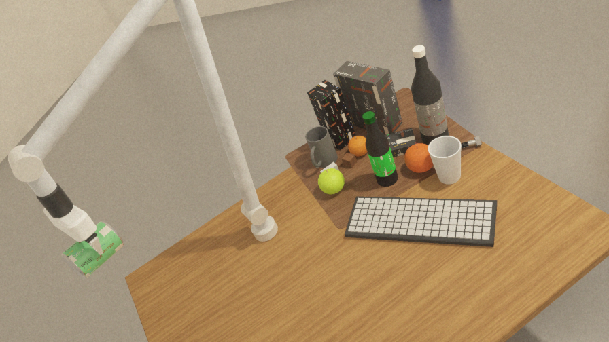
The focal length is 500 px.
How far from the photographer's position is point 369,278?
3.879 ft

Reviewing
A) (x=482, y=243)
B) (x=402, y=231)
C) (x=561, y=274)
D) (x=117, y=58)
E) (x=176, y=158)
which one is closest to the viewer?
(x=117, y=58)

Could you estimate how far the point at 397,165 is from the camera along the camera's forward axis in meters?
1.411

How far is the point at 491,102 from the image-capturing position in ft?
7.801

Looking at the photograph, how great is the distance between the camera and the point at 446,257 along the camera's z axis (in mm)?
1157

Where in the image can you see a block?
(349, 160)

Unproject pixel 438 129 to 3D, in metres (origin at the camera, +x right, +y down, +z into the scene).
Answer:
(0.366, -0.114, 1.373)

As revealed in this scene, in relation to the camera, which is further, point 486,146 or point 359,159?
point 359,159

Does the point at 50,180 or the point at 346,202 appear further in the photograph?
the point at 346,202

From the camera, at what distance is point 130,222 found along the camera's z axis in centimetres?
260.7

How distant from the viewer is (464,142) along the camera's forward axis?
4.477ft

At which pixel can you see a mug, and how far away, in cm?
[321,147], 144.5 cm

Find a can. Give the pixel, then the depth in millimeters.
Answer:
(88, 256), 1062 millimeters

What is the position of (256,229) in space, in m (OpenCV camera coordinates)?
(-0.130, 0.160, 1.361)

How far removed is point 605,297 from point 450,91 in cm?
125.2

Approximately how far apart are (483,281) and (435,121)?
46.2 centimetres

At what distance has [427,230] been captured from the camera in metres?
1.204

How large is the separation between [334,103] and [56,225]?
2.552 feet

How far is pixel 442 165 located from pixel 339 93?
0.367 m

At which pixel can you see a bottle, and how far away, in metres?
[427,99], 1.303 metres

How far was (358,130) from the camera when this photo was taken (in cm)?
157.0
